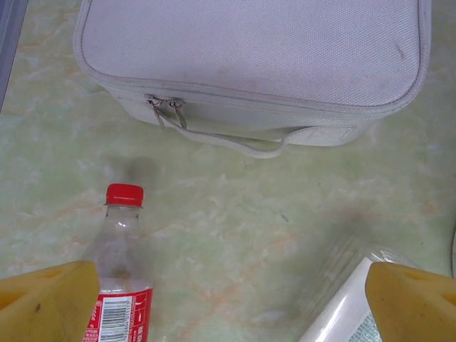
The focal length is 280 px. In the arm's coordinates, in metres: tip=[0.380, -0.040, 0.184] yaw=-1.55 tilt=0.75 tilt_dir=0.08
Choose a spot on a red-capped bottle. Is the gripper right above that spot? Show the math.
Red-capped bottle: at (121, 271)
Going straight down, the gripper lands at: (240, 246)
Gap right in the picture ≈ -0.110 m
Gap up in the picture ≈ -0.025 m
Picture right, in the arm's axes = (cos(yaw), sin(yaw)) = (cos(-1.55), sin(-1.55)) = (0.021, -1.000)
Picture up, in the arm's axes = (-sin(yaw), cos(yaw)) = (1.000, 0.021)
Move = gap right × picture right + gap up × picture up = -0.110 × (0.021, -1.000) + (-0.025) × (1.000, 0.021) = (-0.027, 0.109) m
New position = tip + move = (0.380, -0.040) + (-0.027, 0.109) = (0.353, 0.069) m
Distance to move = √((-0.027)² + 0.109²) = 0.112 m
Lined up (within 0.02 m)? 0.112 ≥ 0.02, so no
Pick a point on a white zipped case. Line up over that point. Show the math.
White zipped case: at (250, 57)
Going straight down, the gripper lands at: (240, 246)
Gap right in the picture ≈ 0.008 m
Gap up in the picture ≈ 0.130 m
Picture right, in the arm's axes = (cos(yaw), sin(yaw)) = (cos(-1.55), sin(-1.55)) = (0.021, -1.000)
Picture up, in the arm's axes = (-sin(yaw), cos(yaw)) = (1.000, 0.021)
Move = gap right × picture right + gap up × picture up = 0.008 × (0.021, -1.000) + 0.130 × (1.000, 0.021) = (0.130, -0.005) m
New position = tip + move = (0.380, -0.040) + (0.130, -0.005) = (0.510, -0.045) m
Distance to move = √(0.130² + (-0.005)²) = 0.130 m
Already lined up (within 0.02 m)? 0.130 ≥ 0.02, so no
